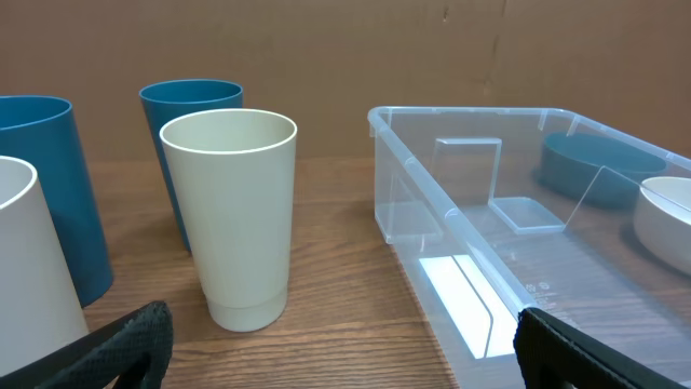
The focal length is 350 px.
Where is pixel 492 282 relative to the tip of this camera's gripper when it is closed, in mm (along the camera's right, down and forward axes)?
(72, 8, 75)

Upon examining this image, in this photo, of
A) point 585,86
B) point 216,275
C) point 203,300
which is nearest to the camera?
point 216,275

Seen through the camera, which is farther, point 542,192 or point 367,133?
point 367,133

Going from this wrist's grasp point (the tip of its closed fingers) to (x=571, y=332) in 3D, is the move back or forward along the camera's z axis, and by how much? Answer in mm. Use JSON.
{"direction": "back", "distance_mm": 19}

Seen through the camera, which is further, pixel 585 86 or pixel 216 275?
pixel 585 86

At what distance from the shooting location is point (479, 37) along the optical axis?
22.38 inches

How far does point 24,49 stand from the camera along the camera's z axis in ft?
1.543

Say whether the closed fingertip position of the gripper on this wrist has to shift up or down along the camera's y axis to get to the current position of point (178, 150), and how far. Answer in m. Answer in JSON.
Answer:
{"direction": "up", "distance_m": 0.061}

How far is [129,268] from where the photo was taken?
353mm

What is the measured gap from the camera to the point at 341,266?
0.372m

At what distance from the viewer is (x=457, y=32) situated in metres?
0.559

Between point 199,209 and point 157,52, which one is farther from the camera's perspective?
point 157,52

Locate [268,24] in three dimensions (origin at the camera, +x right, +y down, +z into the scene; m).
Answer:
(-0.114, -0.249, 0.507)

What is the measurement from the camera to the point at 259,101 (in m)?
0.559

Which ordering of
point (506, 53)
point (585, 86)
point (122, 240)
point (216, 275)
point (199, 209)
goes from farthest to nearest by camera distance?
1. point (585, 86)
2. point (506, 53)
3. point (122, 240)
4. point (216, 275)
5. point (199, 209)

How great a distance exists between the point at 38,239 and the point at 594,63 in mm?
793

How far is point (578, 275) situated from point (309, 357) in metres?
0.300

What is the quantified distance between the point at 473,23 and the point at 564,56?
0.621 ft

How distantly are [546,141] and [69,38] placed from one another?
659 mm

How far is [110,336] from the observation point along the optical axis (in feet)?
0.236

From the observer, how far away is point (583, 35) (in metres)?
0.596

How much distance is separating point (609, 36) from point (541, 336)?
734 millimetres

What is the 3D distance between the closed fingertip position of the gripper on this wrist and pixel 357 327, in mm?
224

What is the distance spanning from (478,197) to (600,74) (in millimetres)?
394

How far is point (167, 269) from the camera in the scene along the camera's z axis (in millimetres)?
354

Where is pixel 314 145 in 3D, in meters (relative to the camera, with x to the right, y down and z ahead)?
(-0.056, -0.088, 0.611)

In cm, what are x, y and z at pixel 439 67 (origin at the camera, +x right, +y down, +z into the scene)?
(15.5, -21.3, 58.2)
